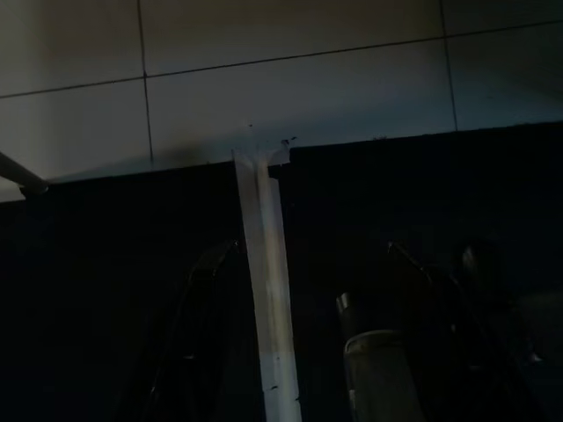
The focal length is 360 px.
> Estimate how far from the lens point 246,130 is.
About 61.9 cm.
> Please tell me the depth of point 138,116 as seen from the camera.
63.7 cm or so.
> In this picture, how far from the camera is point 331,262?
Its depth is about 58.2 cm.
